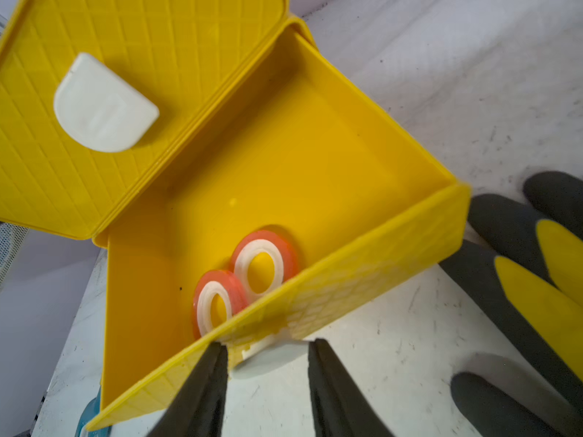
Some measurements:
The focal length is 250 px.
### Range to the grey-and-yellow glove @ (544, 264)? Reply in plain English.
The grey-and-yellow glove @ (544, 264) sits about 143 millimeters away.

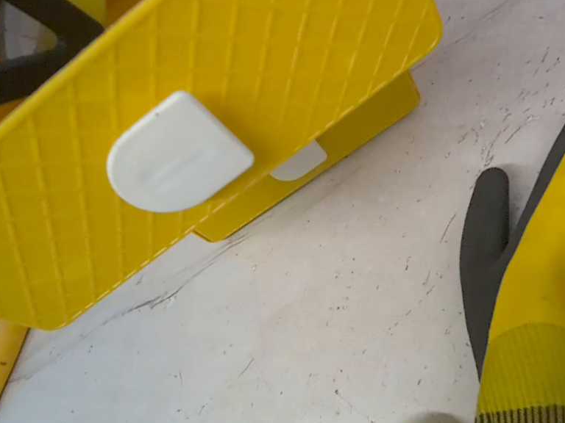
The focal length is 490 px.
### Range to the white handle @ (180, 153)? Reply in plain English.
The white handle @ (180, 153) sits about 152 millimeters away.

